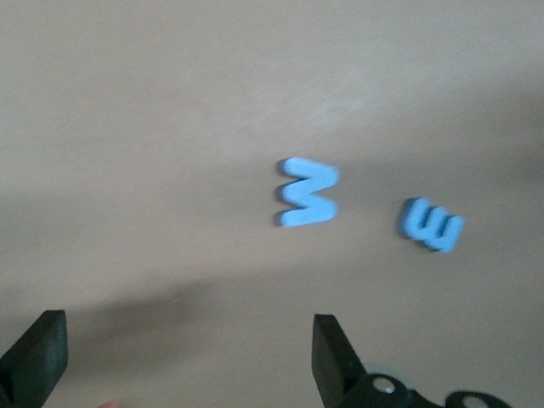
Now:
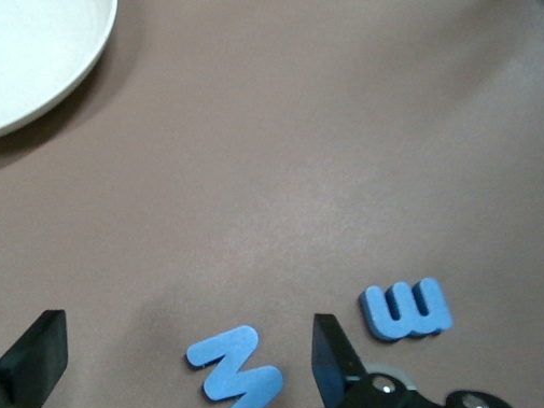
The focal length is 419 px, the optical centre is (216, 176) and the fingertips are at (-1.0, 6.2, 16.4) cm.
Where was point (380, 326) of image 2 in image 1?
[407, 226]
